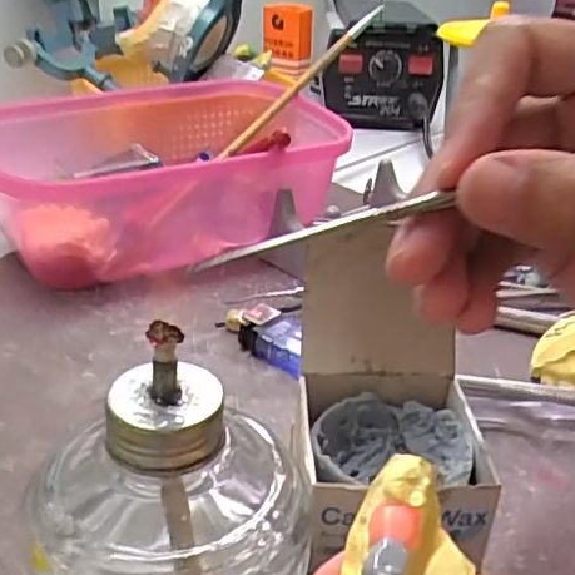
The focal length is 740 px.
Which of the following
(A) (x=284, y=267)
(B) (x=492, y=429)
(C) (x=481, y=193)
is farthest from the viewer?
(A) (x=284, y=267)

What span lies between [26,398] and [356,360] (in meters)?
0.130

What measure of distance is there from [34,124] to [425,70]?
0.356 m

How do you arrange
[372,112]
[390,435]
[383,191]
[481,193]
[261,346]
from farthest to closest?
1. [372,112]
2. [383,191]
3. [261,346]
4. [390,435]
5. [481,193]

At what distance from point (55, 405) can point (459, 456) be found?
15.2 cm

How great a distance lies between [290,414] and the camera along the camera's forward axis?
11.31 inches

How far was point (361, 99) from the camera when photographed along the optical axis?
64.4 cm

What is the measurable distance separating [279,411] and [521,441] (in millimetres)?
92

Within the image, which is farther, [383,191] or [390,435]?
[383,191]

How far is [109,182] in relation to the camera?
32.5 cm

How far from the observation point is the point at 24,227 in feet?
1.194

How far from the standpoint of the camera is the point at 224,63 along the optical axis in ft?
1.677

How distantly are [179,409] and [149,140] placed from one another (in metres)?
0.309

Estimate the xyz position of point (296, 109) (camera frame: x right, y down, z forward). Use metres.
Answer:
(0.005, -0.109, 0.454)

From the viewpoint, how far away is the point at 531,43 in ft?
0.593

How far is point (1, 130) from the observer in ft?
1.263

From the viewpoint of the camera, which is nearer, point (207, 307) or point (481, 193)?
point (481, 193)

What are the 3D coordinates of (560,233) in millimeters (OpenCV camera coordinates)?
(60, -12, 164)

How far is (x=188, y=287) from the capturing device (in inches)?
14.84

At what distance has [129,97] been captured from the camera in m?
0.434

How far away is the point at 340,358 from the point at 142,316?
0.129m

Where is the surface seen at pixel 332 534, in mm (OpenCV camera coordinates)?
(13, 70, 211)

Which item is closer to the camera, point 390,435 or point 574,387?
point 390,435
